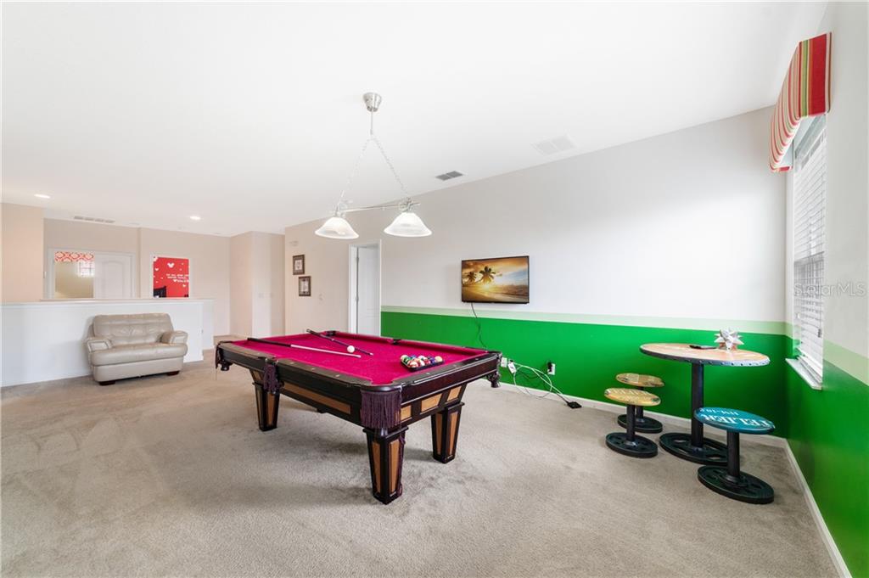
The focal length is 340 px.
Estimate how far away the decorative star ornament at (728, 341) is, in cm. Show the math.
Edge pixels: (714, 342), (742, 342)
Physical size ≈ 22.0 cm
Apparent size = 742 − 714 = 28 px
Distance from the camera = focal length × physical size ÷ apparent size = 340 × 22.0 ÷ 28 = 267.1 cm
